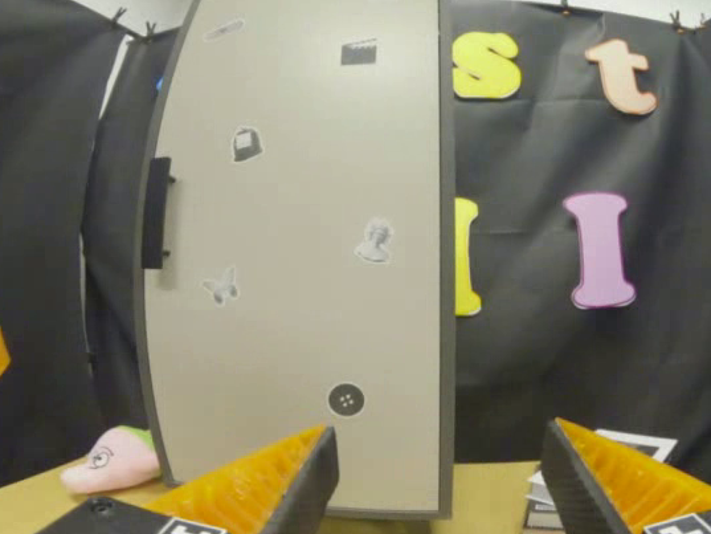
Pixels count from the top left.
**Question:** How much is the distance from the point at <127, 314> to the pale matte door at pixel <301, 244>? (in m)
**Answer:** It's about 0.889m.

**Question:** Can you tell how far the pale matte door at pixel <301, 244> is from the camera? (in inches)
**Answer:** Roughly 18.3in from the viewpoint.

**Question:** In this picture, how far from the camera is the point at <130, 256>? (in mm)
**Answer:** 1096mm or so.

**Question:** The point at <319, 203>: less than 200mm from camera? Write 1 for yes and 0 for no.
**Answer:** 0

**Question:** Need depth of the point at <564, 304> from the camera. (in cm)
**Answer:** The camera is 98.7cm from the point at <564, 304>.

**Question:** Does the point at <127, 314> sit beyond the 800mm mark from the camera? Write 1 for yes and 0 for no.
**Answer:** 1

